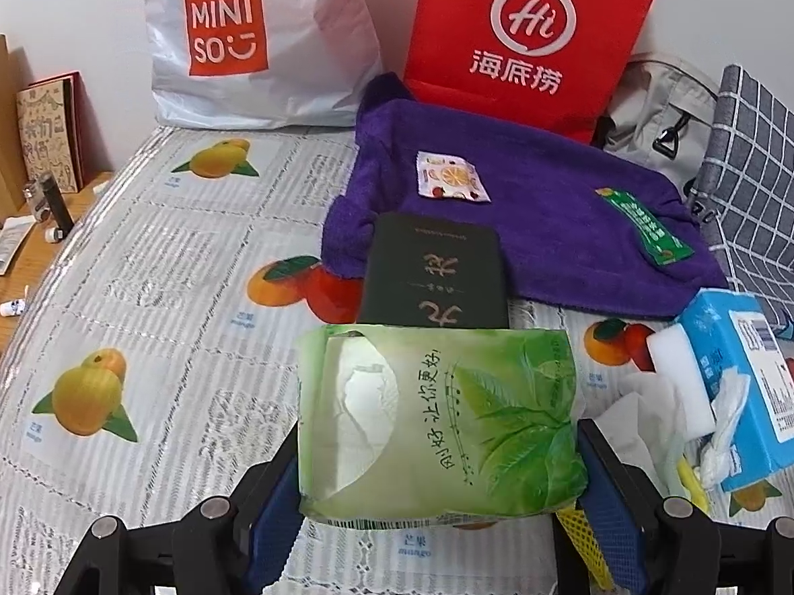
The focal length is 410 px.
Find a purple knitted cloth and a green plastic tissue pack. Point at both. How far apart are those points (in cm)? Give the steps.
Purple knitted cloth: at (570, 249), depth ≈ 35.0 cm
Green plastic tissue pack: at (420, 425), depth ≈ 9.5 cm
Gap in the image plane ≈ 14.4 cm
Depth gap = 35.0 - 9.5 = 25.5 cm
Distance = sqrt(gap in the image plane^2 + depth gap^2) = sqrt(14.4^2 + 25.5^2) = 29.3 cm
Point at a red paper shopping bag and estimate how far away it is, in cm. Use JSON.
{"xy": [532, 3], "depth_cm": 30.7}
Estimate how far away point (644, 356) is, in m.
0.305
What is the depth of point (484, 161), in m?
0.398
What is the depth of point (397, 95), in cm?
38.9
